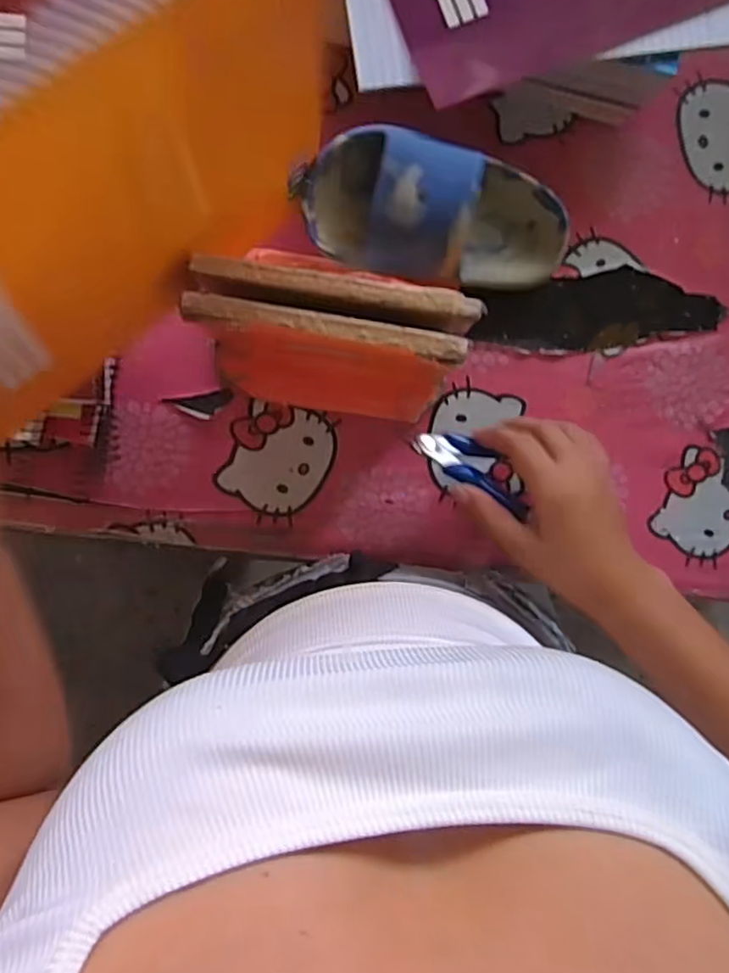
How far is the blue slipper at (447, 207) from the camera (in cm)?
41.3
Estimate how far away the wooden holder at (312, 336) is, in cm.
40.4
